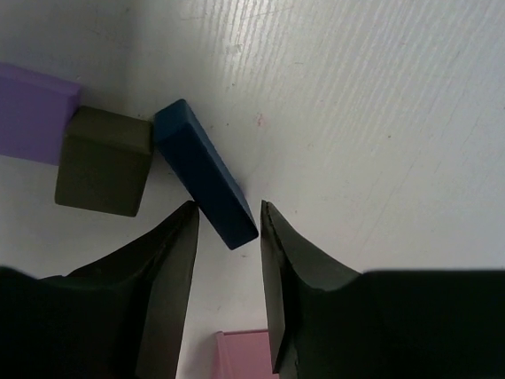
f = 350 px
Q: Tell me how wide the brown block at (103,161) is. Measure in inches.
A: ~1.1 in
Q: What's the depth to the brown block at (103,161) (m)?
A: ~0.118 m
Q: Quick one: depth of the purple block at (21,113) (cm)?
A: ~11.8 cm
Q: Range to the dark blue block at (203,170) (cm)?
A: ~12.6 cm
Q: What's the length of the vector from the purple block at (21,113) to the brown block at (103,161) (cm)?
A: ~3.3 cm
